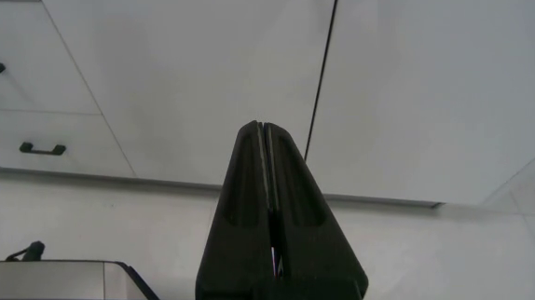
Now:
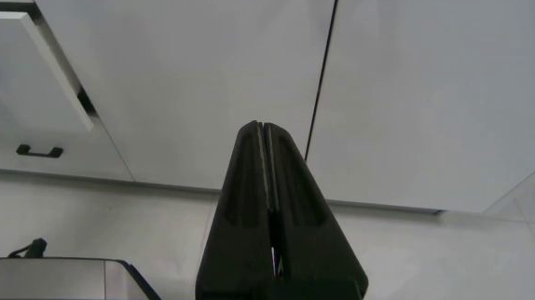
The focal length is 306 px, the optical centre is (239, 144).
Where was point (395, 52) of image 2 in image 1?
[393, 48]
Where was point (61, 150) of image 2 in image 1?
[63, 147]
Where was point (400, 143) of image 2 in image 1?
[398, 138]
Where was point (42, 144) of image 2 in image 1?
[45, 141]
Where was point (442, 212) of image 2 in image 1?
[440, 205]
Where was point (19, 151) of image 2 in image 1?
[22, 149]
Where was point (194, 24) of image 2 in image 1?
[197, 22]
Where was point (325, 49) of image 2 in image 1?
[326, 46]
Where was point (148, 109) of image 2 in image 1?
[151, 106]
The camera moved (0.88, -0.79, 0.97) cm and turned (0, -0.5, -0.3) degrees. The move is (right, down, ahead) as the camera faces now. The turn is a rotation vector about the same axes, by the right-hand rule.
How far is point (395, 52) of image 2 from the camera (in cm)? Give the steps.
Match in image 1: (393, 48)
Lens distortion: small
Corrected for the turn = (393, 48) rotated by (0, 0.5, 0.3) degrees = (397, 48)
Disparity in y = 48 − 52 = -4 px, too small to triangulate
Depth by eye ≈ 42.9 cm
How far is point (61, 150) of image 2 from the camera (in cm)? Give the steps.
Match in image 1: (63, 147)
Lens distortion: small
Corrected for the turn = (63, 147) rotated by (0, 0.5, 0.3) degrees = (67, 146)
Disparity in x = 67 − 61 = 6 px, too small to triangulate
Depth by eye ≈ 67.0 cm
